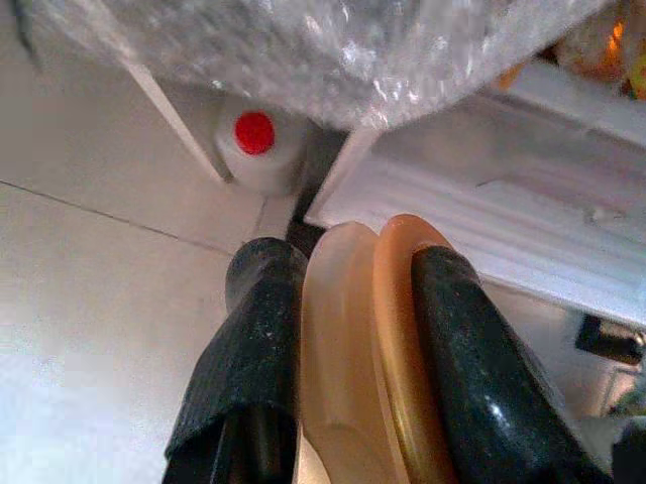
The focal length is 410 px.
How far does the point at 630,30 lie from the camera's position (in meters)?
0.29

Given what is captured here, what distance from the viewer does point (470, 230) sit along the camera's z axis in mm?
622

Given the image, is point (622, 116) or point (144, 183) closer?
point (622, 116)

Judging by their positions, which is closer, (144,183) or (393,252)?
(393,252)

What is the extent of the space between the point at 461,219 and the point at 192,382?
604 millimetres

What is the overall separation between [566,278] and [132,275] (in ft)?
2.27

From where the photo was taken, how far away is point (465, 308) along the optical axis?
0.07m

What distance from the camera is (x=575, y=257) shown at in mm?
641

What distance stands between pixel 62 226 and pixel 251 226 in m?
0.31

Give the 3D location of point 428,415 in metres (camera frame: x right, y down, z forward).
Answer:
(0.015, 0.026, 0.061)

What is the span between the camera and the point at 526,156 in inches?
18.03

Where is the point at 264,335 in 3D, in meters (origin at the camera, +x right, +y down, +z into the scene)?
(-0.010, 0.014, 0.063)

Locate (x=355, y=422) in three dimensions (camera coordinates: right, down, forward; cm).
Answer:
(0.4, 2.8, 6.4)

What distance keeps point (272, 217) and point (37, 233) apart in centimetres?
38.5

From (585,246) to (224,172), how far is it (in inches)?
22.63

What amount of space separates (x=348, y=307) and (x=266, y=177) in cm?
47.7

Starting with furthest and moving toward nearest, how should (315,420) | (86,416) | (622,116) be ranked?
1. (86,416)
2. (622,116)
3. (315,420)

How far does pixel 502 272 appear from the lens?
62.6cm

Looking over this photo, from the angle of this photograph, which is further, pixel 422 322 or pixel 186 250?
pixel 186 250

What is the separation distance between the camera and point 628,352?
0.70 meters

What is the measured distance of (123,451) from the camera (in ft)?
2.10

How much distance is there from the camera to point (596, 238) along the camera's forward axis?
2.095 feet

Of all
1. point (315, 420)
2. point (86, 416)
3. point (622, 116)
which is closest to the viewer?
point (315, 420)
